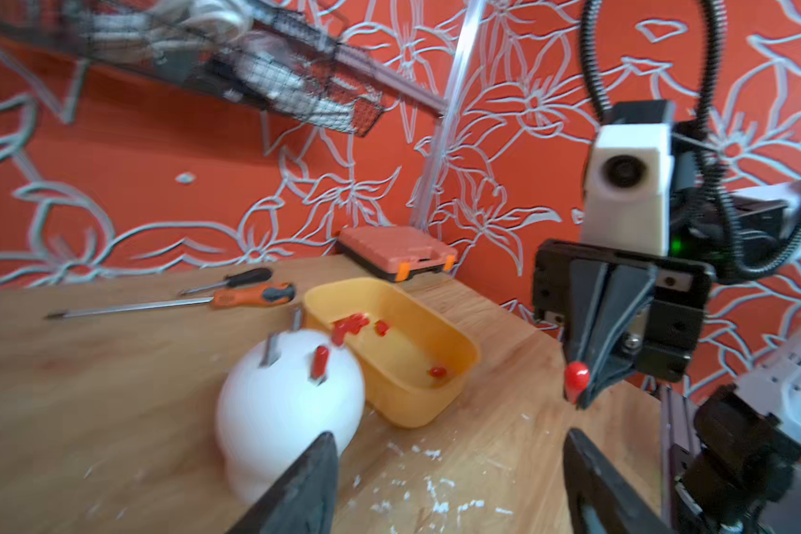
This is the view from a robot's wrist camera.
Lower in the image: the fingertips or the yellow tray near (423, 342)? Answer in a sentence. The fingertips are lower in the image.
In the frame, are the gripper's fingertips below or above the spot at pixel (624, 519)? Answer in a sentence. In the frame, the gripper's fingertips are above the spot at pixel (624, 519).
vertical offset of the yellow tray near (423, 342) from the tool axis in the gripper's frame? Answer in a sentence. Move 247 mm down.
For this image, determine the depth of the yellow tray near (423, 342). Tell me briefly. Around 513 mm.
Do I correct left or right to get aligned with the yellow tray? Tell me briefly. Left, no doubt.
